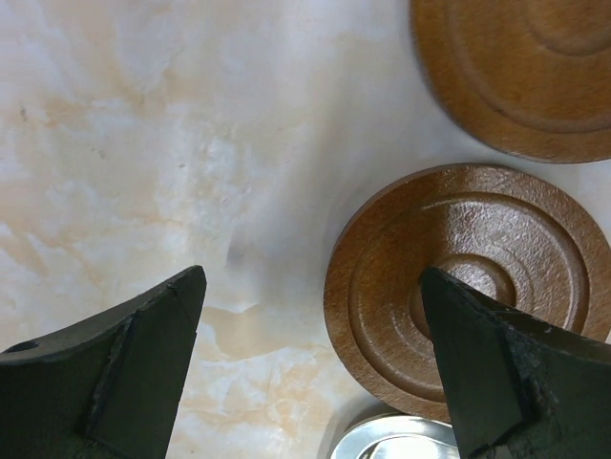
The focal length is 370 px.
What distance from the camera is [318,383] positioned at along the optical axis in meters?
0.176

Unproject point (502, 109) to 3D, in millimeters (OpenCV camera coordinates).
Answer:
(65, -41, 125)

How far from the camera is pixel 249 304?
0.557ft

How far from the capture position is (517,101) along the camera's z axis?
0.124m

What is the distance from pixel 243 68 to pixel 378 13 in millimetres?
53

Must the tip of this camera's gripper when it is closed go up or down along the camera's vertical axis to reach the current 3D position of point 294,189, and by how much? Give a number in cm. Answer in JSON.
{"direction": "up", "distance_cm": 3.5}

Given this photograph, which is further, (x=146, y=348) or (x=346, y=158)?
(x=346, y=158)

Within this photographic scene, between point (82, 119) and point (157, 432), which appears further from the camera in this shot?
point (82, 119)

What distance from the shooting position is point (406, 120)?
138mm

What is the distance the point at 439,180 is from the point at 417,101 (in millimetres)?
30

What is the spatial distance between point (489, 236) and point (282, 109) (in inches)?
3.60

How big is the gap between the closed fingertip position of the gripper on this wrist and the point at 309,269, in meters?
0.012

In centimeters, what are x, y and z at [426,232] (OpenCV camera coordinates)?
(4.4, 0.1, 14.1)

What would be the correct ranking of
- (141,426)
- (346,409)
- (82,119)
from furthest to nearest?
(346,409) → (82,119) → (141,426)

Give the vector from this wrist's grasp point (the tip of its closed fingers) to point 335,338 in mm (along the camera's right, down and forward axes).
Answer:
(10, 26, 7)

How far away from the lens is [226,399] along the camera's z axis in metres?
0.187

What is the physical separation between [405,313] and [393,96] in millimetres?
85

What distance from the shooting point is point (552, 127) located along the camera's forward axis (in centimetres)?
12.4

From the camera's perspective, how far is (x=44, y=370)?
6.2cm

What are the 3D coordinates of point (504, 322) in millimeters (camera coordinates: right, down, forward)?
(46, 22, 88)

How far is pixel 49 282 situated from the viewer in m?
0.182

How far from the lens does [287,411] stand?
0.184 m

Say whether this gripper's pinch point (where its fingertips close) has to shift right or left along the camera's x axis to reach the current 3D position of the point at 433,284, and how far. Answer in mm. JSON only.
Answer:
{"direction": "right", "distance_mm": 43}

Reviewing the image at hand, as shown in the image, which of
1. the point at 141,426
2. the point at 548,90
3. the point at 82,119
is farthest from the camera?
the point at 82,119

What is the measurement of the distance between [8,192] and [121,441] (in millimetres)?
144

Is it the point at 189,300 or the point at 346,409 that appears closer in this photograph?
the point at 189,300

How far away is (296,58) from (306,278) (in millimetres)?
88
